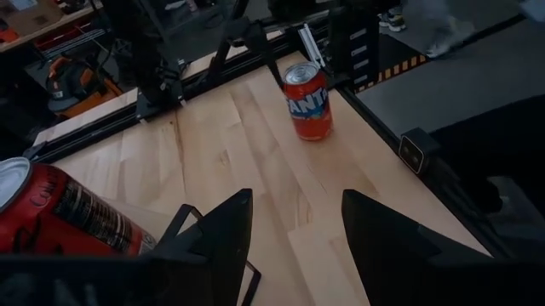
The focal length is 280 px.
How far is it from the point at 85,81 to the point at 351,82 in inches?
82.28

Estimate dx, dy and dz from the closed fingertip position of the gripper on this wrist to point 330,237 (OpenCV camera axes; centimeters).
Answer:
(6.2, 8.6, 24.4)

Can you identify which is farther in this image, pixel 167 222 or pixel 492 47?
pixel 492 47

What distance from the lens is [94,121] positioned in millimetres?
709

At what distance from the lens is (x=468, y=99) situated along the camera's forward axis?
1.483 m

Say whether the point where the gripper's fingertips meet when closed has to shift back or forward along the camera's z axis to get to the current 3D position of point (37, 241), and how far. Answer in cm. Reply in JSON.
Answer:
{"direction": "forward", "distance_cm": 3.6}

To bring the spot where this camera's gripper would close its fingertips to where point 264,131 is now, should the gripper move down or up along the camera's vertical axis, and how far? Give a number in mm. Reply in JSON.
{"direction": "up", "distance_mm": 65}

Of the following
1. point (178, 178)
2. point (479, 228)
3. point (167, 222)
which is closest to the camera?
point (167, 222)

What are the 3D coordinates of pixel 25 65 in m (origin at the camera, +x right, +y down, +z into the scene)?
(-2.352, -0.857, 2.577)

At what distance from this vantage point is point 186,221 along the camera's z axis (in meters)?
0.217

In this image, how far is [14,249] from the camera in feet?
0.460

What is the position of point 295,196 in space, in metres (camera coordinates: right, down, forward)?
(0.032, 0.061, 0.409)

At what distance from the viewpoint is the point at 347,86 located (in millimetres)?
542

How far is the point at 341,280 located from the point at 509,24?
2.307 meters

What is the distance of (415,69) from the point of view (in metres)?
1.762

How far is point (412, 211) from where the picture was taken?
1.133 feet

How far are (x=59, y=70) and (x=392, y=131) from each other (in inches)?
91.56

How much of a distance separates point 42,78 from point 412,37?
326.4 cm

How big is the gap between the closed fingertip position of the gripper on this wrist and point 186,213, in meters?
0.136

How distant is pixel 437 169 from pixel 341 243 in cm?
15.0

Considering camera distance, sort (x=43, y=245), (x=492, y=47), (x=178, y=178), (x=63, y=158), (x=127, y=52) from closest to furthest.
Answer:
1. (x=43, y=245)
2. (x=178, y=178)
3. (x=127, y=52)
4. (x=63, y=158)
5. (x=492, y=47)

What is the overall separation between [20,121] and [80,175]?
99.01 inches

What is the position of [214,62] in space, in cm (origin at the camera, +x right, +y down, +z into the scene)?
(-14.0, -21.6, 63.8)

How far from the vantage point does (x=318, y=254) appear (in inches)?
13.55

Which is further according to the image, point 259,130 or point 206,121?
point 206,121

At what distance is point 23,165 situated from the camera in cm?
15.6

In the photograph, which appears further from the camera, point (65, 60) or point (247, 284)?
point (65, 60)
